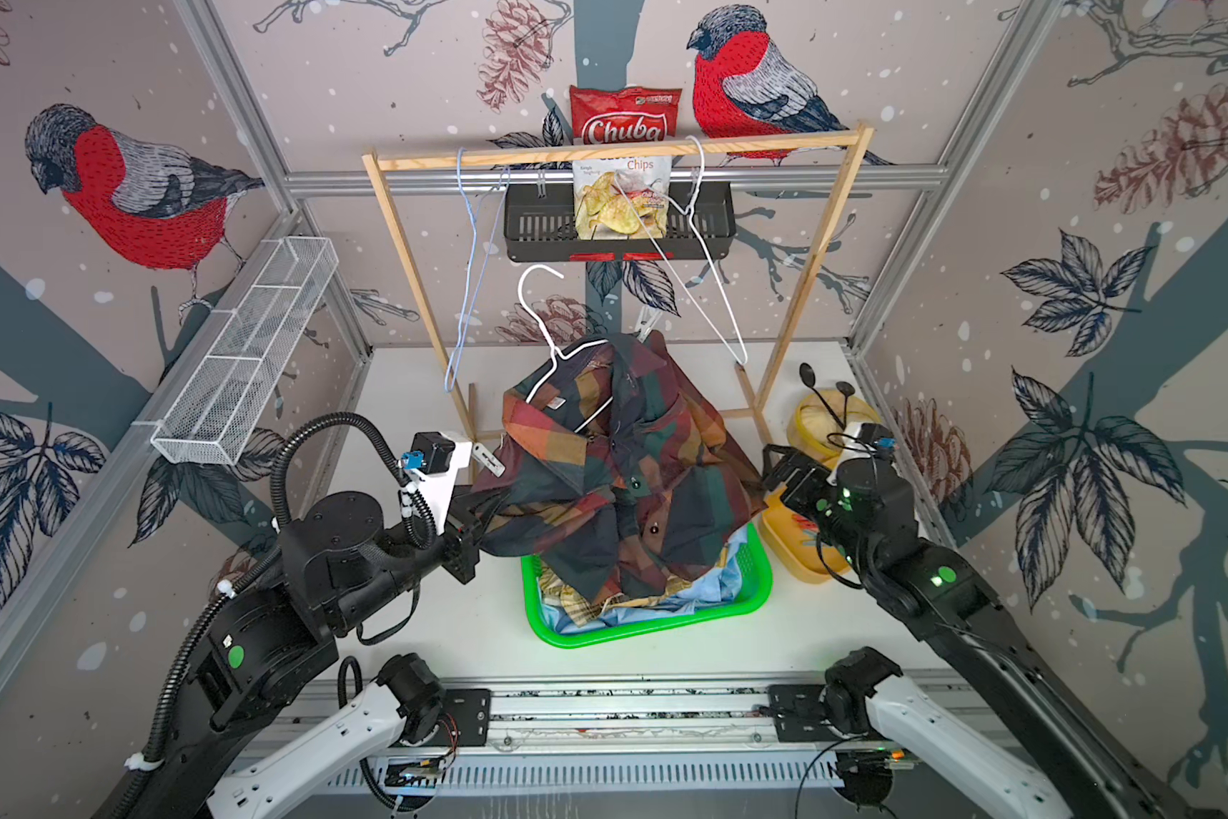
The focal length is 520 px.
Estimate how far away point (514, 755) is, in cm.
72.5
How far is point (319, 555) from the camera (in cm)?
37.9
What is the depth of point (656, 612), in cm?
75.5
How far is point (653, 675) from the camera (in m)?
0.807
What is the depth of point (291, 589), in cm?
43.7
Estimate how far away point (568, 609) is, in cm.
77.0
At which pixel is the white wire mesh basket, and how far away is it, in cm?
(227, 374), 76.3 cm
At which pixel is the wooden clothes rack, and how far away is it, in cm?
(456, 388), 94.3 cm
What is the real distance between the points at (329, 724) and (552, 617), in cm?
31.2
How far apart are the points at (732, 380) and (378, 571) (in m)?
0.904
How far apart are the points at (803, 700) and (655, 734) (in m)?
0.221
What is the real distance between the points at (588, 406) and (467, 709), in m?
0.479
